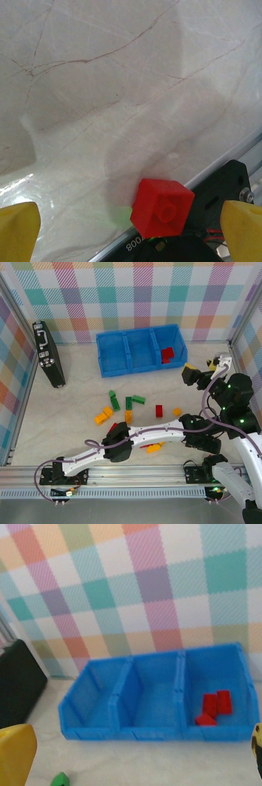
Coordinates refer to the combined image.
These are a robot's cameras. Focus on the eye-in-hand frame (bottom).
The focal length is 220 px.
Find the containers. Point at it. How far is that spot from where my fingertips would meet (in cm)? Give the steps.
Where the fingertips would meet: at (143, 735), depth ≈ 9.3 cm
Containers: at (132, 732), depth ≈ 49.5 cm
Forward = object depth − fingertip depth = 49.5 − 9.3 = 40.2 cm
Right of the fingertips ≈ -1.9 cm
Down from the fingertips ≈ 14.6 cm
Straight-line distance = √(forward² + right² + down²) = √(40.2² + (-1.9)² + 14.6²) = 42.8 cm
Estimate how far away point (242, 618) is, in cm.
53.9
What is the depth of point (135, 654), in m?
0.665
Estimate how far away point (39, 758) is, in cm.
57.1
